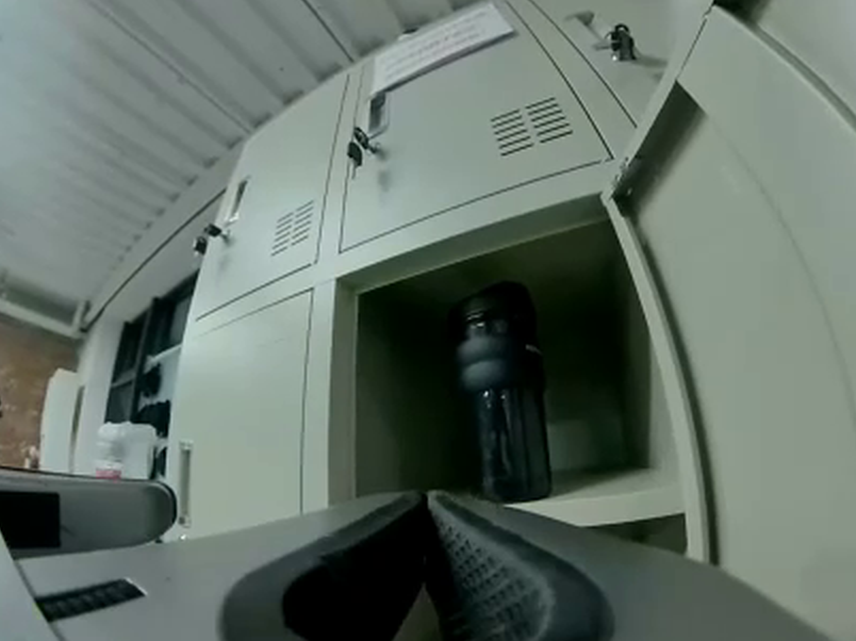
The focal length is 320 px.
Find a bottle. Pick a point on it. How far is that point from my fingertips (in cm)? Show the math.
Where the fingertips would meet: at (404, 482), depth ≈ 10.7 cm
Bottle: at (501, 397), depth ≈ 27.7 cm
Forward = object depth − fingertip depth = 27.7 − 10.7 = 17.0 cm
Right of the fingertips ≈ 7.5 cm
Down from the fingertips ≈ 0.5 cm
Distance = √(forward² + right² + down²) = √(17.0² + 7.5² + 0.5²) = 18.6 cm
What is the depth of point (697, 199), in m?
0.14
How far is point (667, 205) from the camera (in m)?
0.17
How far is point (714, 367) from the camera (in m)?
0.14
